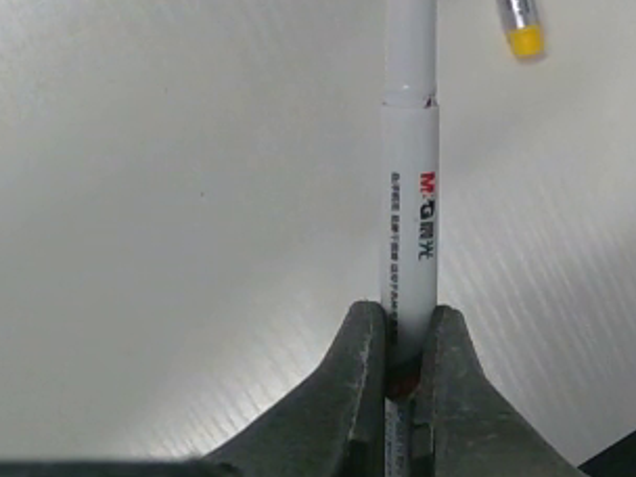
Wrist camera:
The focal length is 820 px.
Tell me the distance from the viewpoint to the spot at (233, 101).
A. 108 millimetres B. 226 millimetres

B.

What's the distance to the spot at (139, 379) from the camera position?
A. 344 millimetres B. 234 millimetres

B.

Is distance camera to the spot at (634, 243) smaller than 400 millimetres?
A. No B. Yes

B.

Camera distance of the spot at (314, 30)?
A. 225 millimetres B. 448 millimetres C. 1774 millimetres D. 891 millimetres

A.

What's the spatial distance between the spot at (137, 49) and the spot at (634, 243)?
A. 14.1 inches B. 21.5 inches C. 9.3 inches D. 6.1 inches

D.

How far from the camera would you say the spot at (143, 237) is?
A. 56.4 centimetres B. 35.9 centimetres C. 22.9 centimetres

C.

